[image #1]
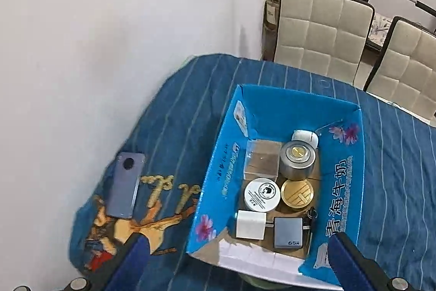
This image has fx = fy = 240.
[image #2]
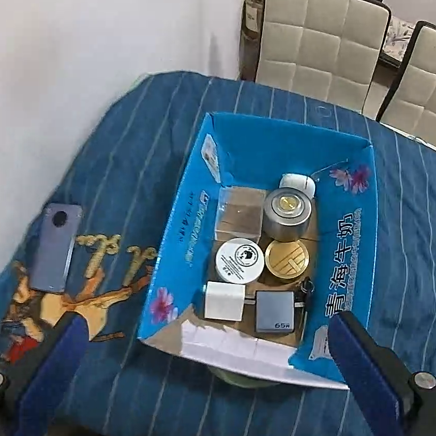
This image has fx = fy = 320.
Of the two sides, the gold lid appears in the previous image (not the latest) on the right.
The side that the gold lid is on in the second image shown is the right.
